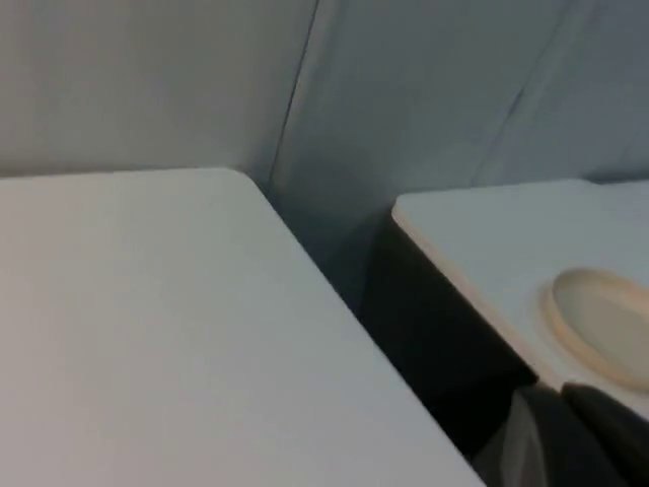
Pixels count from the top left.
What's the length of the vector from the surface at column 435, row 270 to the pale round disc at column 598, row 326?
About 267 mm apart.
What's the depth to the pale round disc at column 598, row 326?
876 mm, roughly.
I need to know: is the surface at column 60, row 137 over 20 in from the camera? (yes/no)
yes
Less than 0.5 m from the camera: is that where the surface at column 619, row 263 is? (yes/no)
no
